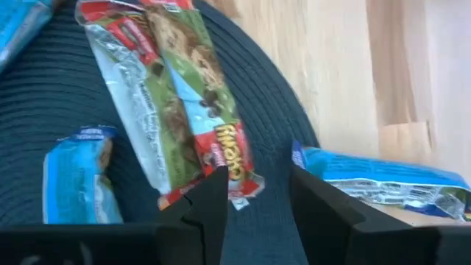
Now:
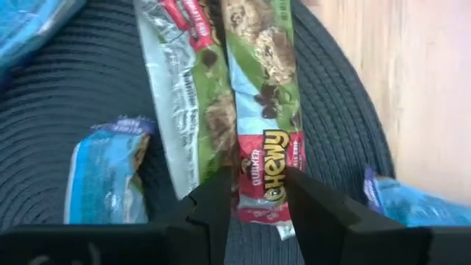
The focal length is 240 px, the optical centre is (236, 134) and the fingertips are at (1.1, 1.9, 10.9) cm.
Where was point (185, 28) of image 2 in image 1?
[133, 48]
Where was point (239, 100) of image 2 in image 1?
[187, 106]
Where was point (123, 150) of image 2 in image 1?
[89, 154]
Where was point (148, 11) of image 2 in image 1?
[99, 38]
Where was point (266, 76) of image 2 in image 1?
[206, 83]
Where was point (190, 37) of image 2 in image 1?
[138, 54]
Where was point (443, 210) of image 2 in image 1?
[346, 162]
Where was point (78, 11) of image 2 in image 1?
[32, 39]
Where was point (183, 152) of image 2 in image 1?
[150, 147]
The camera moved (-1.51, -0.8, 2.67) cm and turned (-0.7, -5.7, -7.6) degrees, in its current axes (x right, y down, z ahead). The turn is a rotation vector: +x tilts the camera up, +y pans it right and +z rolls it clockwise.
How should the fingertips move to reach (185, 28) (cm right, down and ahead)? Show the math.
Match in image 1: (133, 48)
Lens distortion: small, but the shift is too small to rely on once the turn is undone
Estimated depth ≈ 10.5 cm
Right of the camera = (x − centre x) × depth / focal length = (185 − 236) × 10.5 / 240 = -2.2 cm
Down from the camera = (y − centre y) × depth / focal length = (28 − 134) × 10.5 / 240 = -4.6 cm
Offset = (right, down, depth) − fingertips = (-2.2, -4.6, 10.5) − (1.1, 1.9, 10.9) = (-3.3, -6.5, -0.4) cm
Between the fingers? no
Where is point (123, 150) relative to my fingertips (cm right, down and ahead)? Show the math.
Match in image 1: (89, 154)
Lens distortion: small
Without the rotation = (89, 154) rotated by (0.7, 5.7, 7.6) degrees = (119, 133)
Parallax in y = 133 − 150 = -17 px
Pixels from centre = 133 − 134 = -1 px
Depth = (focal length × move down − pixels from centre × move ahead) / parallax = (240 × (-0.8) − (-1) × 2.67) / (-17) = (-192 − (-2.67)) / (-17) = -189.33 / (-17) = 11.1 cm
Right of the camera = (x − centre x) × depth / focal length = (123 − 236) × 11.1 / 240 = -5.2 cm
Down from the camera = (y − centre y) × depth / focal length = (150 − 134) × 11.1 / 240 = 0.7 cm
Offset = (right, down, depth) − fingertips = (-5.2, 0.7, 11.1) − (1.1, 1.9, 10.9) = (-6.3, -1.2, 0.2) cm
Between the fingers? no
